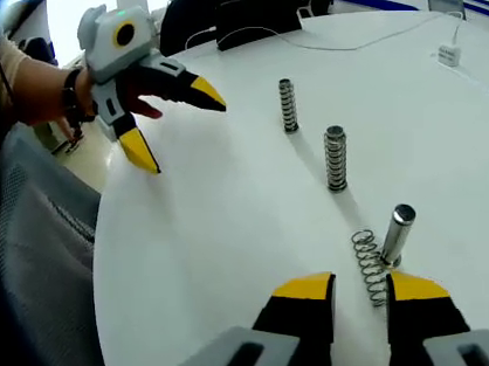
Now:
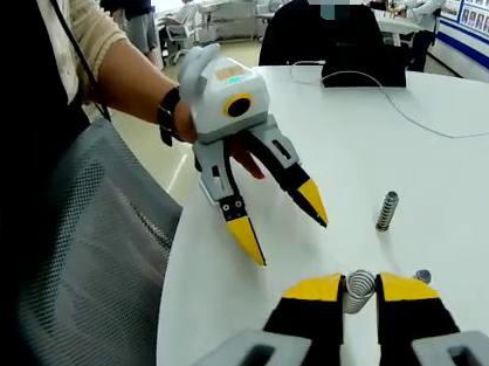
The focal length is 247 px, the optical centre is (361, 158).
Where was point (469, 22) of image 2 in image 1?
out of view
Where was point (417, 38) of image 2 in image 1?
[314, 0]
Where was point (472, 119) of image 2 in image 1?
[374, 35]
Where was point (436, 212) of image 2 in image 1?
[351, 103]
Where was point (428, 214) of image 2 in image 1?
[342, 107]
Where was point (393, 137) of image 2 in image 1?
[293, 63]
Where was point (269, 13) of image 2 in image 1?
hidden
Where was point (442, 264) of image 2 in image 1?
[372, 145]
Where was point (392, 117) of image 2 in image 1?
[290, 50]
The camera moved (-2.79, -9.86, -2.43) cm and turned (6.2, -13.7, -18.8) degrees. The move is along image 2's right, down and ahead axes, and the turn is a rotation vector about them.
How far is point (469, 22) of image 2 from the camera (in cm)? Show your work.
In image 1: out of view, so can't triangulate
Estimated depth ≈ 282.1 cm
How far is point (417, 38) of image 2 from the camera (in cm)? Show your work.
In image 1: (314, 0)
Lens distortion: too large to triangulate
Estimated depth ≈ 207.5 cm
